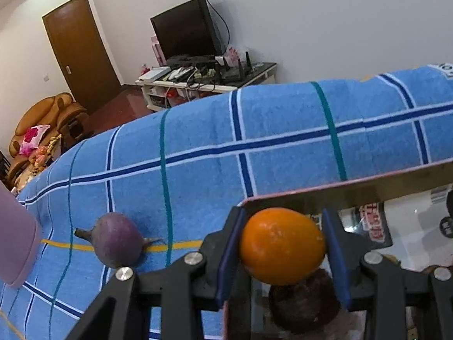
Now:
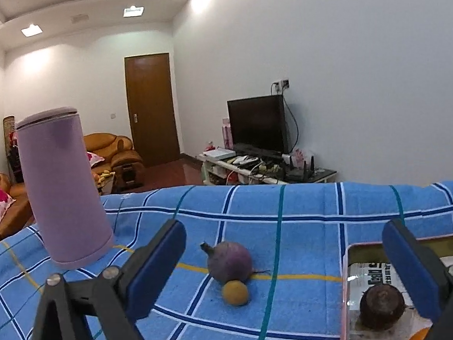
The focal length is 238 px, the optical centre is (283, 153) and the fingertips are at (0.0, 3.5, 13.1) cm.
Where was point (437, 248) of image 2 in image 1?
[388, 187]
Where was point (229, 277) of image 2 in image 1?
[115, 263]
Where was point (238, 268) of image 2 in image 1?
[119, 251]
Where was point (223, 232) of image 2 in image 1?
[111, 194]
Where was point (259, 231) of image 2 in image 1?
[144, 184]
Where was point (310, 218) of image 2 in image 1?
[199, 154]
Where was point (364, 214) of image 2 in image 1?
[273, 134]
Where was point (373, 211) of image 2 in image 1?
[287, 129]
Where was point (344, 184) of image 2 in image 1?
[242, 92]
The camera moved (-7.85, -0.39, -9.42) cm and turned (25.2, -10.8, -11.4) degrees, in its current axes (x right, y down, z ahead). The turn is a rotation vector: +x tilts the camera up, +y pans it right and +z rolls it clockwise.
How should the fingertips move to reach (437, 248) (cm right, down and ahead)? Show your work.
Match in image 1: (388, 187)
Lens distortion: too large to triangulate
Depth by eye ≈ 20.1 cm
Right of the camera ≈ 16.5 cm
Down from the camera ≈ 10.2 cm
From the fingertips = (right, down, depth) - fingertips = (16.5, 10.2, 20.1) - (0.0, 3.5, 13.1) = (16.5, 6.7, 7.0) cm
If I closed now, would that point be between the fingertips? no
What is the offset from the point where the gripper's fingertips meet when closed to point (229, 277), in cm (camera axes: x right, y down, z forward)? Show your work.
Match in image 1: (115, 263)
Lens distortion: too large to triangulate
Depth by eye ≈ 21.8 cm
Right of the camera ≈ -5.6 cm
Down from the camera ≈ 12.8 cm
From the fingertips = (right, down, depth) - fingertips = (-5.6, 12.8, 21.8) - (0.0, 3.5, 13.1) = (-5.6, 9.3, 8.7) cm
If I closed now, would that point be between the fingertips? no
